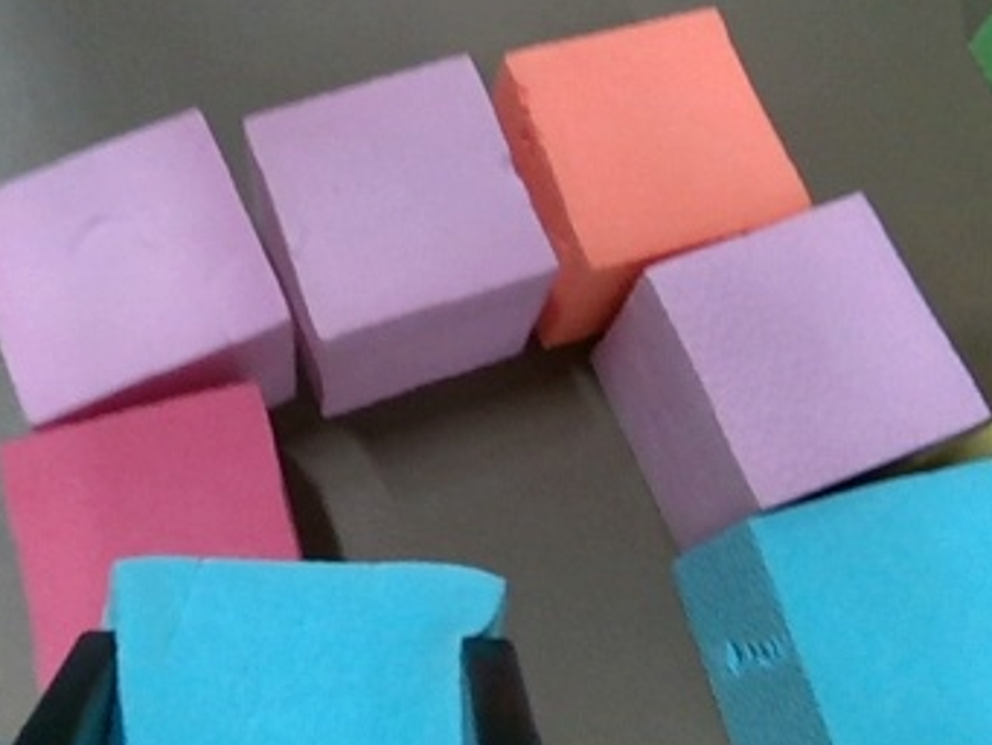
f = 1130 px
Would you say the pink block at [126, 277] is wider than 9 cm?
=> No.
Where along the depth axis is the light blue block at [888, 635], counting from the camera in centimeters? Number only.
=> 23.5
